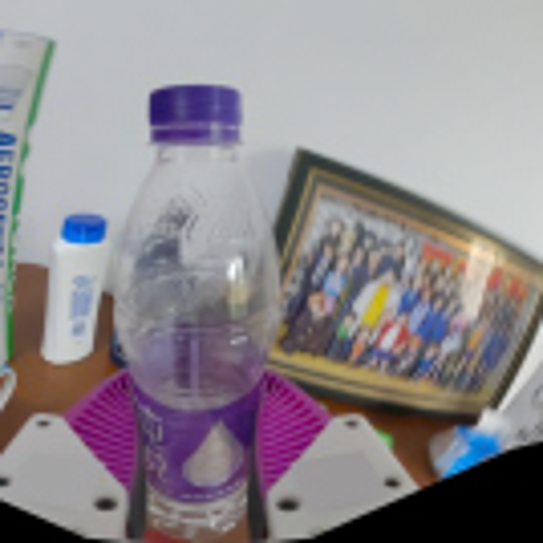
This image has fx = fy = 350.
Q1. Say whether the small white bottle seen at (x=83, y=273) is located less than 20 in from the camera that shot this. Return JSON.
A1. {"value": true}

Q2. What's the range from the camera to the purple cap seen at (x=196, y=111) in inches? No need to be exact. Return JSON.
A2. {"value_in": 3}

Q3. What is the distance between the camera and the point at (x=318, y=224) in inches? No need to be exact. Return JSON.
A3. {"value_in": 20}

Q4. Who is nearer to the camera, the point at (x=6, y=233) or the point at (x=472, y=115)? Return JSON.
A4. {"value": "point at (x=6, y=233)"}

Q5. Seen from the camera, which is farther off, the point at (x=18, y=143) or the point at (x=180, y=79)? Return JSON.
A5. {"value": "point at (x=180, y=79)"}

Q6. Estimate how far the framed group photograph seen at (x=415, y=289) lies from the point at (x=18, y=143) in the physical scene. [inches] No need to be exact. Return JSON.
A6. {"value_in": 22}

